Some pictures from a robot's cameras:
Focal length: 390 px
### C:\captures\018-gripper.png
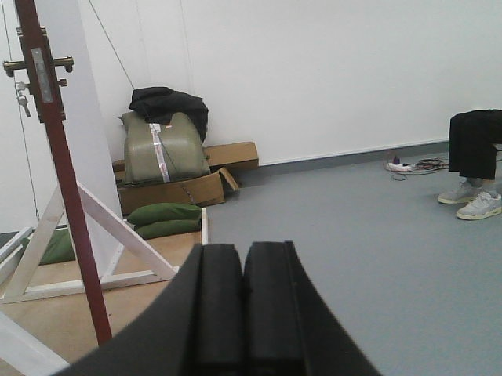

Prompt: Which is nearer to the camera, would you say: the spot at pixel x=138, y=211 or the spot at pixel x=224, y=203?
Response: spot at pixel x=138, y=211

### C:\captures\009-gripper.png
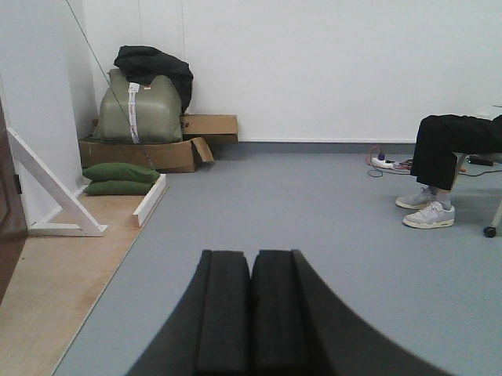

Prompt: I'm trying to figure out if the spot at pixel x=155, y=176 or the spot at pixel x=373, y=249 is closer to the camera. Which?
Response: spot at pixel x=373, y=249

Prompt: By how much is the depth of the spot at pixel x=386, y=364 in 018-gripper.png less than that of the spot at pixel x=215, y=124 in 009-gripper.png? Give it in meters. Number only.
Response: 1.83

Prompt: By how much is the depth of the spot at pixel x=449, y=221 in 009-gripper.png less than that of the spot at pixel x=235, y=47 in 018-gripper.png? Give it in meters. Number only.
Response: 1.03

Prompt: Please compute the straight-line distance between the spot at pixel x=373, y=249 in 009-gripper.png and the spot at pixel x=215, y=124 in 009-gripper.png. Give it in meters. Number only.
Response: 1.67

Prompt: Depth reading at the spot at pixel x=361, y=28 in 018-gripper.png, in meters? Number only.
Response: 3.22

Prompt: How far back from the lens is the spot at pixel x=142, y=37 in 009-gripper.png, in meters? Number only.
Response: 3.15

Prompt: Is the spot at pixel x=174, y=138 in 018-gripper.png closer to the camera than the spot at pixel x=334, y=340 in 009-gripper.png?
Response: no

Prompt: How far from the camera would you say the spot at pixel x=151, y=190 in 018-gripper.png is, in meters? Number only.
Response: 2.78

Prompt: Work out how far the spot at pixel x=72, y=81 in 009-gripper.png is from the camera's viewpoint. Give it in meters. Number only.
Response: 2.93

